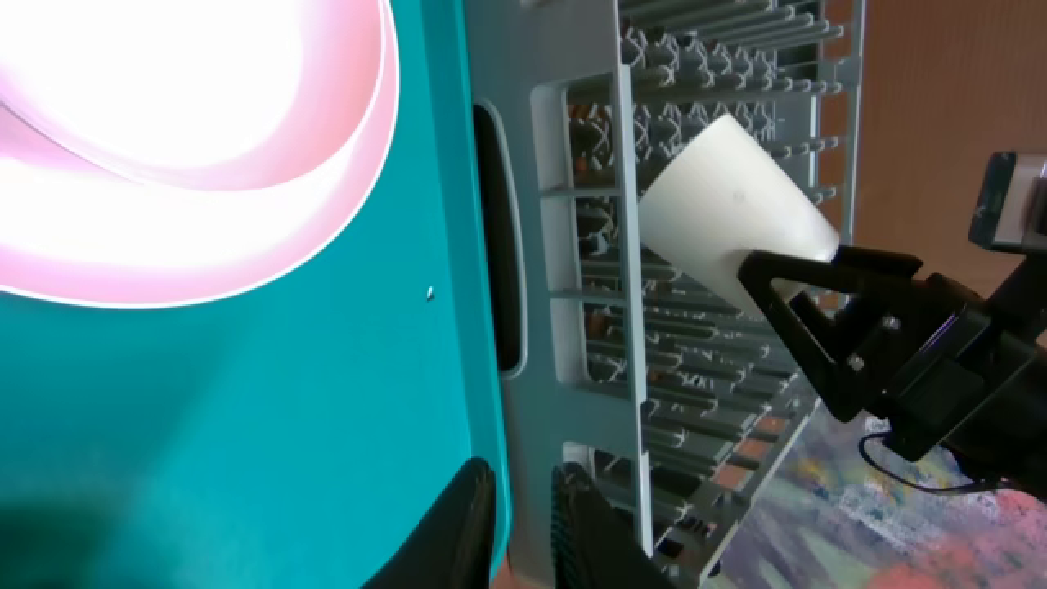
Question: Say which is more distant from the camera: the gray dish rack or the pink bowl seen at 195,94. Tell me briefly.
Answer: Looks like the gray dish rack.

